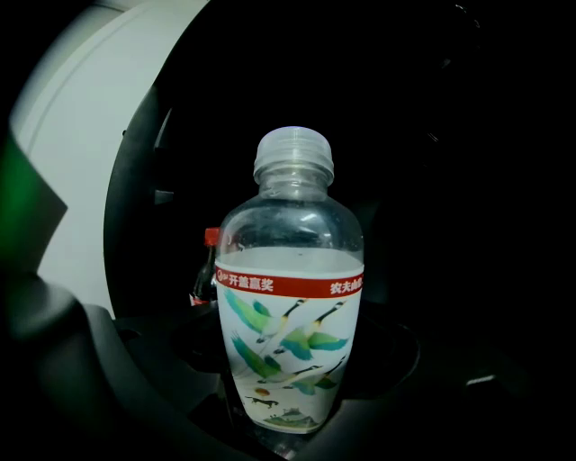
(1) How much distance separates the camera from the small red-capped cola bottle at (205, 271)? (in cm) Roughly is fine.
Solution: The depth is 12 cm.
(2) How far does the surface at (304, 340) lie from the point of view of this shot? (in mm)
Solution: 48 mm or so.
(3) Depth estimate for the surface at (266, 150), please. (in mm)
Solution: It's about 69 mm away.
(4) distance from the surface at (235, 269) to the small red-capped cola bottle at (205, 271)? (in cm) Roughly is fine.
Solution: Around 9 cm, point to point.
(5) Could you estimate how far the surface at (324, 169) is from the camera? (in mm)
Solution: That's 68 mm.
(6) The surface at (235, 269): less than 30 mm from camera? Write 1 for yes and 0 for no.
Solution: 0
